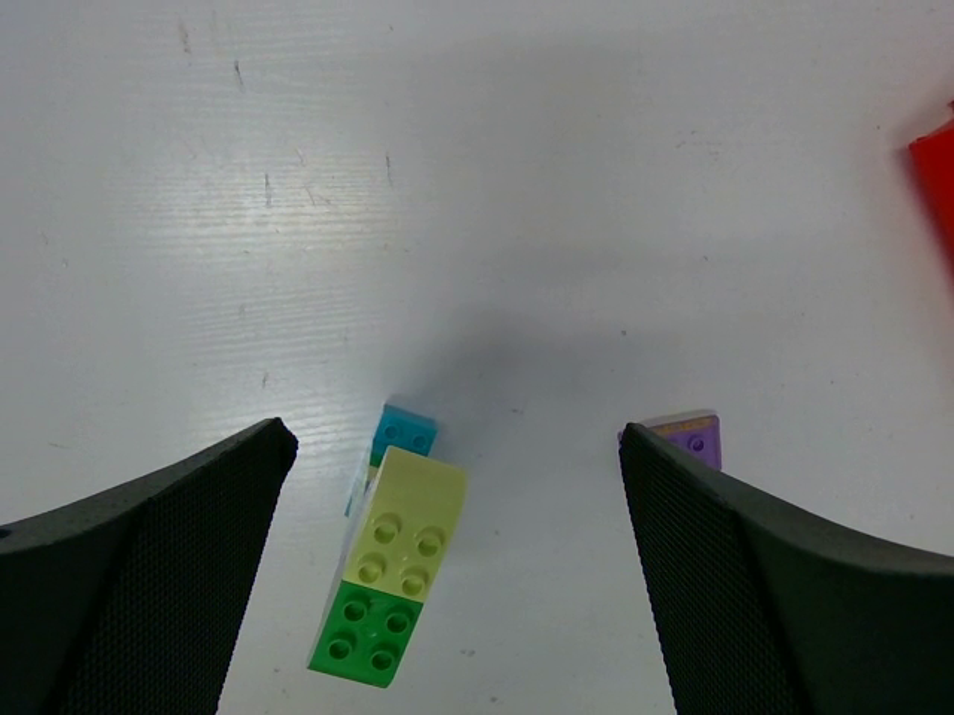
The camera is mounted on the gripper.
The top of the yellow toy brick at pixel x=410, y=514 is 134 millimetres above the table.
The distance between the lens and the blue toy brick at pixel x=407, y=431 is 315 millimetres.
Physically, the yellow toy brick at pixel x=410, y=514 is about 49 millimetres in length.
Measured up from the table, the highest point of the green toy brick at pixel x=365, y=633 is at 135 millimetres.
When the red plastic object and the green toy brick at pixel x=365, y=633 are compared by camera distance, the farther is the red plastic object.
